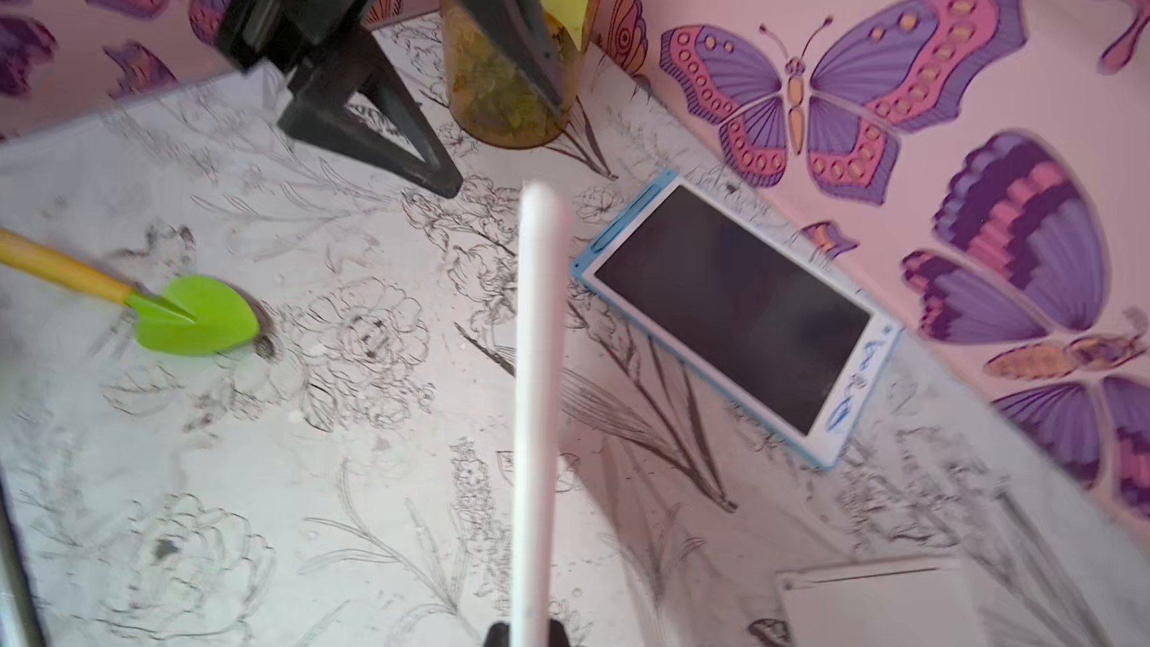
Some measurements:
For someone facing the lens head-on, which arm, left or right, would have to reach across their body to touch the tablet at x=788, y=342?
right
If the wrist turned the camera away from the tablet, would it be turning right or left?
left
